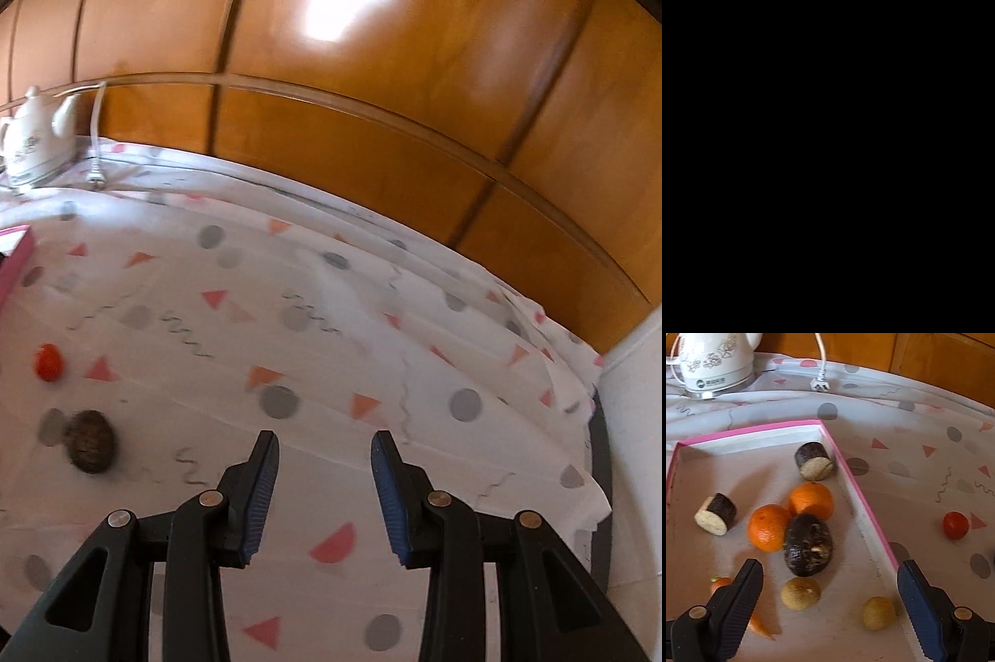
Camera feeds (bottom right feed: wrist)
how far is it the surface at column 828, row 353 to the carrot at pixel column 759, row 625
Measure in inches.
19.6
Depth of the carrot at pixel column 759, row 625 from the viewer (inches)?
6.2
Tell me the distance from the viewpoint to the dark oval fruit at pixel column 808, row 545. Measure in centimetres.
17.5
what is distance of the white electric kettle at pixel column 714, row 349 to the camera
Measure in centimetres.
32.8
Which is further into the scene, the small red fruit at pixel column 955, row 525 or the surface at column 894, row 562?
small red fruit at pixel column 955, row 525
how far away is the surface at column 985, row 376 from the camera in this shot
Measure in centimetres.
41.2
